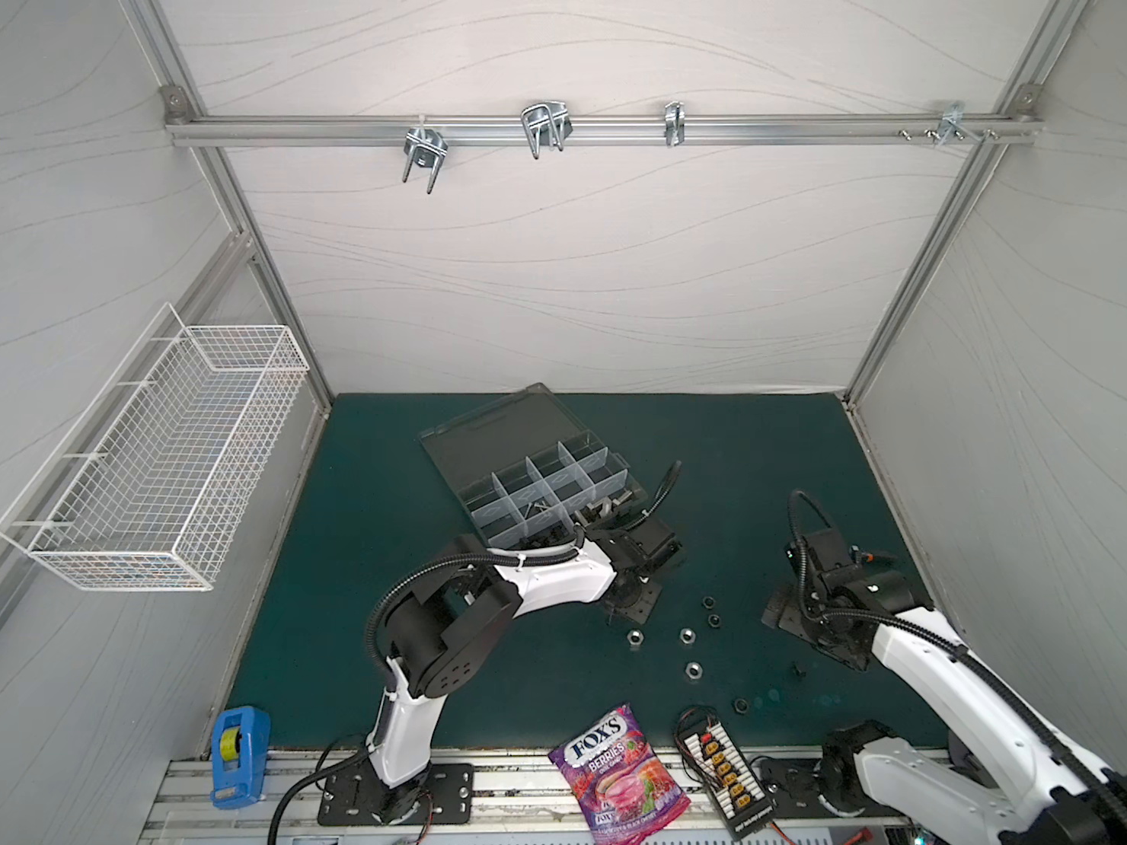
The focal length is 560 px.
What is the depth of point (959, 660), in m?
0.50
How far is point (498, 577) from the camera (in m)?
0.53
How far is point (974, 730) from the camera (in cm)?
47.7
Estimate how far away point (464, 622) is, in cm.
49.8
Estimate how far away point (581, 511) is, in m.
1.04
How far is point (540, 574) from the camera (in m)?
0.56
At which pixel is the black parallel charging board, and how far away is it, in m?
(709, 746), 0.770 m
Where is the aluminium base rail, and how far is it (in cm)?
(887, 781), 61.1 cm
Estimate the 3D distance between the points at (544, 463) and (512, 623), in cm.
61.2
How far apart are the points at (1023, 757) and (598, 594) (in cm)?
39.8
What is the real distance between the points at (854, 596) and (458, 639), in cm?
40.3
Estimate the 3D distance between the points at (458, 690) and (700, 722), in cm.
43.4
